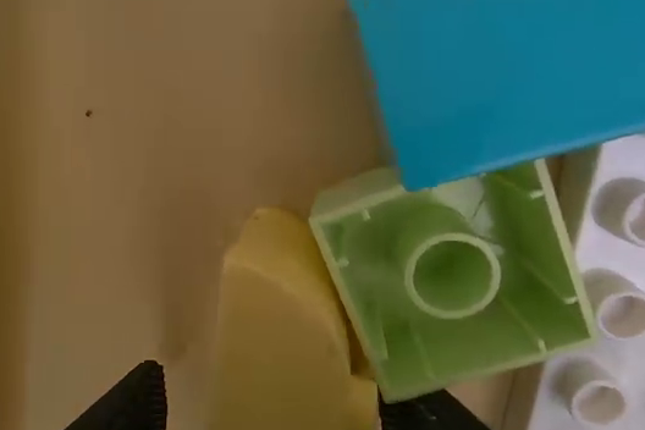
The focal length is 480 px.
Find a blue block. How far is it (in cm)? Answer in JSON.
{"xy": [507, 38], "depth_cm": 5.7}
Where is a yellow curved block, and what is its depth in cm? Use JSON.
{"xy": [281, 402], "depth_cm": 7.0}
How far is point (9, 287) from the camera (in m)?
0.11
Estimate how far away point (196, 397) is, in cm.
10.8
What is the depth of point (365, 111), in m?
0.09
